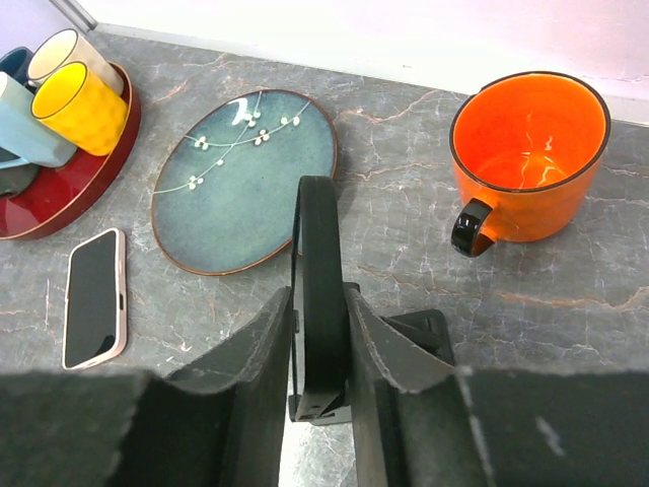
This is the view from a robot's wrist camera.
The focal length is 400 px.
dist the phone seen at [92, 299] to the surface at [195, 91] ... 0.291 metres
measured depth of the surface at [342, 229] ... 0.357 metres
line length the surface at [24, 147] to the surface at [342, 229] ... 0.444 metres
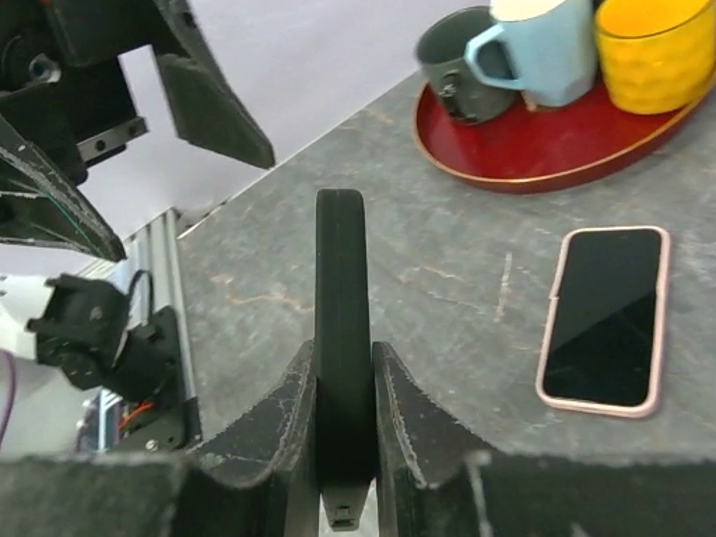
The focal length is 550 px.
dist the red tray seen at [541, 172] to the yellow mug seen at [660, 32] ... 0.142 metres
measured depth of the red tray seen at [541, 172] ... 0.506 metres
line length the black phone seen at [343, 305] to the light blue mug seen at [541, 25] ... 0.439 metres
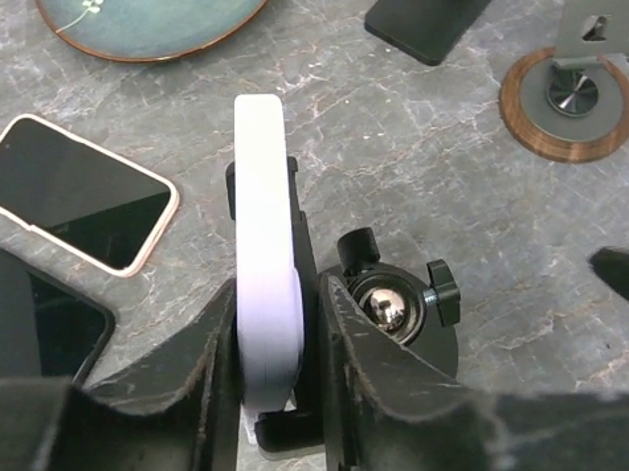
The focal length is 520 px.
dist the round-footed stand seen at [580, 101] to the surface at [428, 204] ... 0.129 metres
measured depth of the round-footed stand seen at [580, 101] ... 0.367 metres
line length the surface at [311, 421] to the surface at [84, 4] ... 0.407 metres
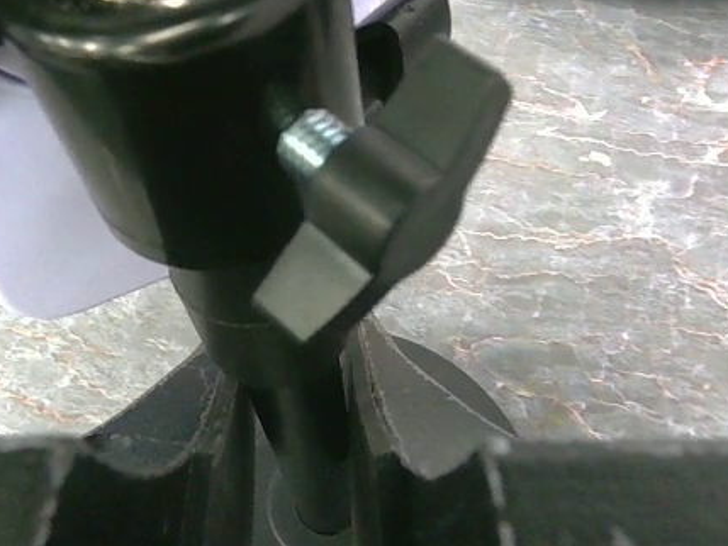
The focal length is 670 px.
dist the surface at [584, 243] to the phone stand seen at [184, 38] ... 0.208 metres
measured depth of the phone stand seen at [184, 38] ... 0.050 metres
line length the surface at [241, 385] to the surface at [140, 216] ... 0.049 metres
